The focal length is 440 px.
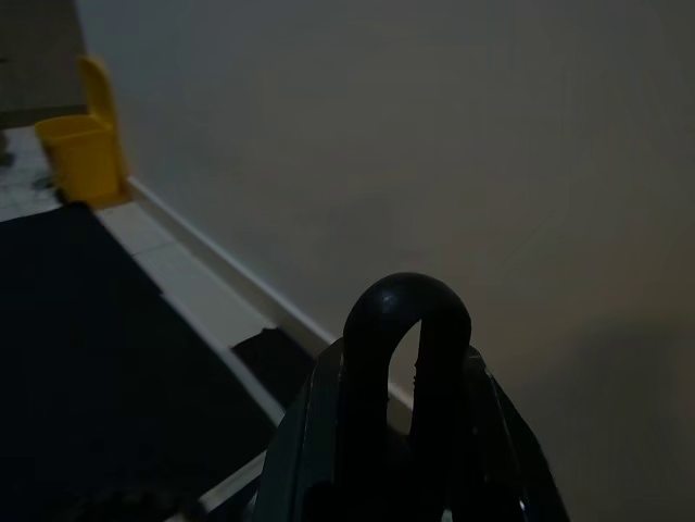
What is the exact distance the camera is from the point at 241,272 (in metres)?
1.120

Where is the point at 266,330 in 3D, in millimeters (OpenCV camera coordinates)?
(-204, 172, 1063)

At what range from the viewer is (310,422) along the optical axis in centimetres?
7.2

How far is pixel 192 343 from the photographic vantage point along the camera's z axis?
100.4 cm

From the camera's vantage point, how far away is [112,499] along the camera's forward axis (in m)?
0.695

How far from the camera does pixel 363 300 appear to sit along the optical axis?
0.082 metres

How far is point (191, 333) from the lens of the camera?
40.59 inches

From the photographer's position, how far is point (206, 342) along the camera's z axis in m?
1.012

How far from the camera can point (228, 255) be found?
3.801ft

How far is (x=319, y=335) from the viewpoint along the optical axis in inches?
37.43
